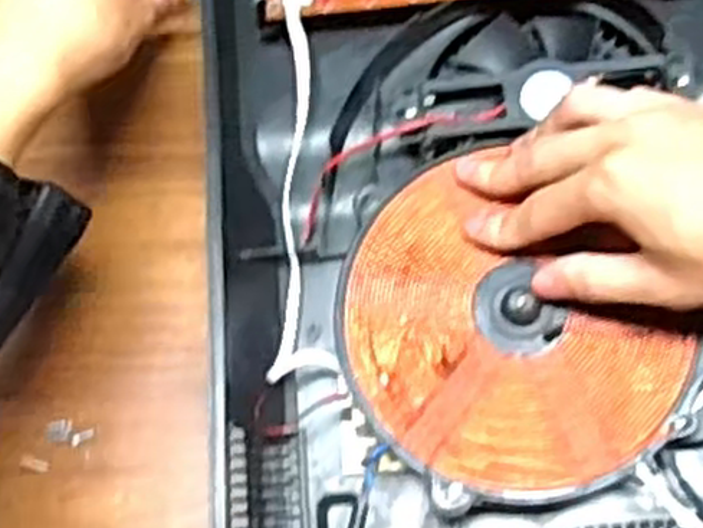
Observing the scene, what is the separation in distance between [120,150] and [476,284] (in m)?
0.210

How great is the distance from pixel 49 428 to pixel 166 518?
69mm

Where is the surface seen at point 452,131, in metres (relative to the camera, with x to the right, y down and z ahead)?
(0.048, -0.063, 0.487)

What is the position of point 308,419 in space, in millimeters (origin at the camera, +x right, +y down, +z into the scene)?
(-18, 69, 480)

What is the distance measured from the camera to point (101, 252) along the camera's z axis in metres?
0.525

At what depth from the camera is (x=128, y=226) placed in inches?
20.73

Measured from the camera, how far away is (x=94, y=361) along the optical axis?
0.520 meters

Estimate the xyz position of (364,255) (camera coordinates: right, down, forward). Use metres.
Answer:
(0.007, -0.004, 0.467)

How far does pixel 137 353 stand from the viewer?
0.522 meters

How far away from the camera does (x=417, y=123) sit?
49.0cm

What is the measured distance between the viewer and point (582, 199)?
0.395 metres

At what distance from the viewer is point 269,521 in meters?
0.475

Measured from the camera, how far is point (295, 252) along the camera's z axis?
0.493 metres

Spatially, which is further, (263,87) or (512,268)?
(263,87)

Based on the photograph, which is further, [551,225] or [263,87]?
[263,87]

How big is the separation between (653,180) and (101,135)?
30.0 centimetres

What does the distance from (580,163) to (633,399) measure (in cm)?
10.3

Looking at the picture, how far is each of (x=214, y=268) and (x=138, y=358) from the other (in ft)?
0.272

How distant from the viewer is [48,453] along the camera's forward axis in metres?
0.505

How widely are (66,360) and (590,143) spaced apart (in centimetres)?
27.2
